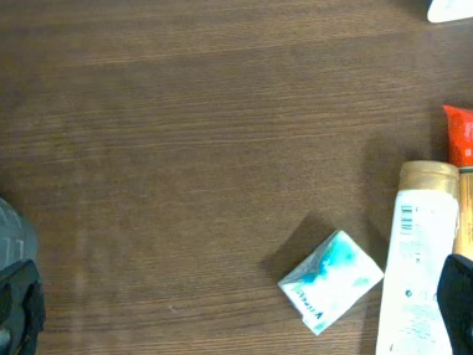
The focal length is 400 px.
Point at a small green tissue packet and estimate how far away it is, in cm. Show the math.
Pixel: (337, 273)
Edge pixels: (298, 309), (363, 251)
Span in pixels = √((363 - 298)² + (309 - 251)²) = 87 px
Physical span ≈ 7.3 cm
Distance from the camera = focal length × physical span / span in pixels = 400 × 7.3 / 87 = 33.6 cm
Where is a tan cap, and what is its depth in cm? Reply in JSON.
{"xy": [422, 174], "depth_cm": 34.7}
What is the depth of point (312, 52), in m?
0.435
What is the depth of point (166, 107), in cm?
42.7
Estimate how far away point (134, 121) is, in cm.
42.5
